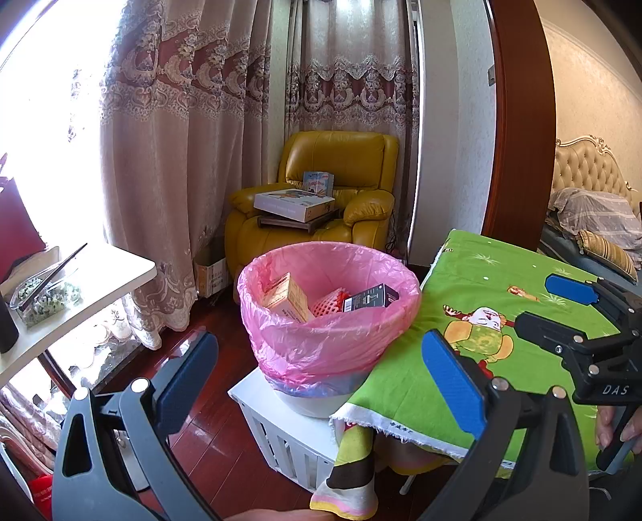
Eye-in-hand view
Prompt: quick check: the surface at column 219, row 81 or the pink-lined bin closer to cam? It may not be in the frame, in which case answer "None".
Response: pink-lined bin

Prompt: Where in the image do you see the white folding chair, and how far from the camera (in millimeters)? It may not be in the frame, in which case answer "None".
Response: None

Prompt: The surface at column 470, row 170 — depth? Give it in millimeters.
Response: 1099

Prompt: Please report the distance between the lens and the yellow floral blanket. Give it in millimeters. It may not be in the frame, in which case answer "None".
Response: None

